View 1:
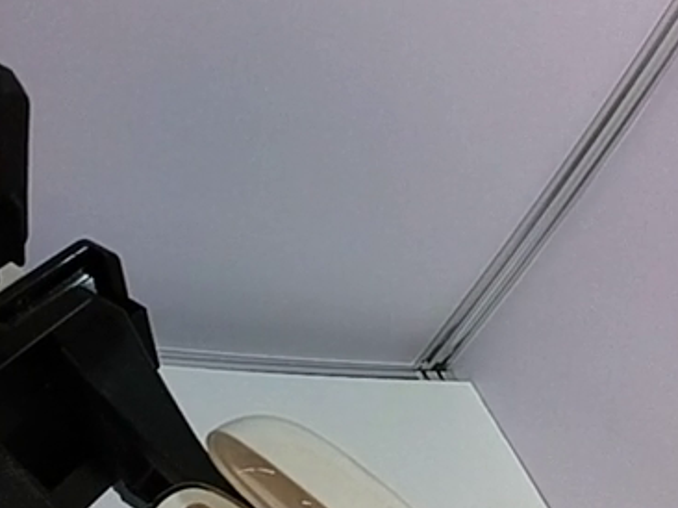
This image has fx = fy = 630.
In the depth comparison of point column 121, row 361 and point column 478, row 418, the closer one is point column 121, row 361.
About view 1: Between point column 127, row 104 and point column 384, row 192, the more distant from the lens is point column 384, row 192.
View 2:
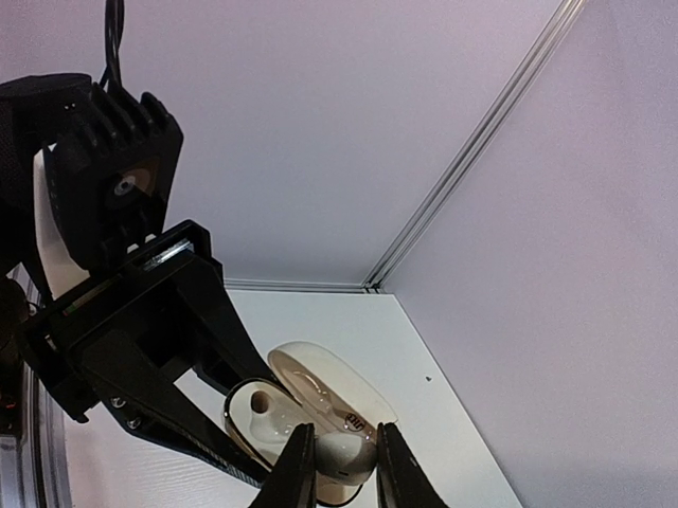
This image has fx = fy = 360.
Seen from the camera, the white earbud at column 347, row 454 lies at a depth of 8.0 cm.
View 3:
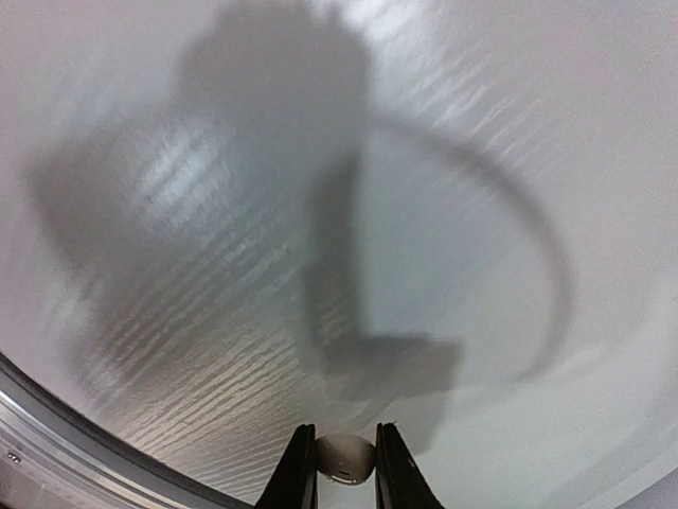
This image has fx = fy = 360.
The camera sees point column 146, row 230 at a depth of 7.7 cm.
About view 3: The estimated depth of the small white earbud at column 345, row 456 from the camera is 8.6 cm.
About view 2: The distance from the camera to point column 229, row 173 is 54.4 cm.
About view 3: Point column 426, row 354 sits 10.1 cm from the camera.
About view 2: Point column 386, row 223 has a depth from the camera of 79.6 cm.
